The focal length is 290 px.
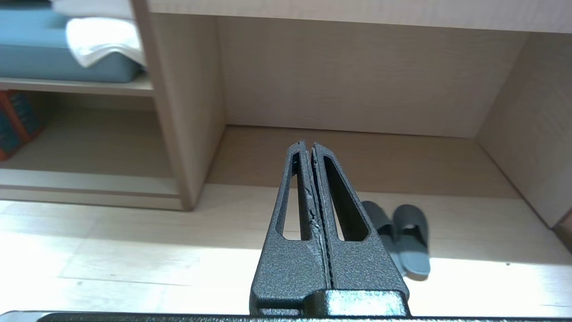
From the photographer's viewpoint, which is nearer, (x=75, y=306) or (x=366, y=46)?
(x=75, y=306)

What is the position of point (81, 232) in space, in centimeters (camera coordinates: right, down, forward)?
(-62.6, 21.4, 86.8)

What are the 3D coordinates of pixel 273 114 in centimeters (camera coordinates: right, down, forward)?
(-6.7, -21.0, 129.3)

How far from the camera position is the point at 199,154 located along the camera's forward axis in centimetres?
97.1

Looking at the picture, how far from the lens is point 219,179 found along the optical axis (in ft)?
3.500

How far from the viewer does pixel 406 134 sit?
1.318 metres

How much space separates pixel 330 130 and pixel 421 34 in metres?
0.512

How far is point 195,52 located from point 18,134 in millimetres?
745

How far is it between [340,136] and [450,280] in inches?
27.46

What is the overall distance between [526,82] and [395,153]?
51.9 centimetres

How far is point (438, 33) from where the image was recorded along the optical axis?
105.6 centimetres

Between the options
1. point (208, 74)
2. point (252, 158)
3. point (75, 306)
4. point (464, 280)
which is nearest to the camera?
point (75, 306)

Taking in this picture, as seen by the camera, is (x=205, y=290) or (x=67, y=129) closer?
(x=205, y=290)

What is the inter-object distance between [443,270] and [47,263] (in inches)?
43.44

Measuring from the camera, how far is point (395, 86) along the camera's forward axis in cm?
118.8

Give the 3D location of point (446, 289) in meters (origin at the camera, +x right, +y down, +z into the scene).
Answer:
(0.424, 0.342, 0.774)

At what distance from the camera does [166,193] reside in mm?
906

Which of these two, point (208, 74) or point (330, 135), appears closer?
point (208, 74)

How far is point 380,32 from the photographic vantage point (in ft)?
3.520

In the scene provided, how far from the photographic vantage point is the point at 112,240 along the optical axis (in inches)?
33.60

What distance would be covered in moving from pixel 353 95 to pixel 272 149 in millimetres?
409

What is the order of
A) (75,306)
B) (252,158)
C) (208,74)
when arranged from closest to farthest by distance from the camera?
(75,306) → (208,74) → (252,158)

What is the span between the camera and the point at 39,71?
69.0 cm
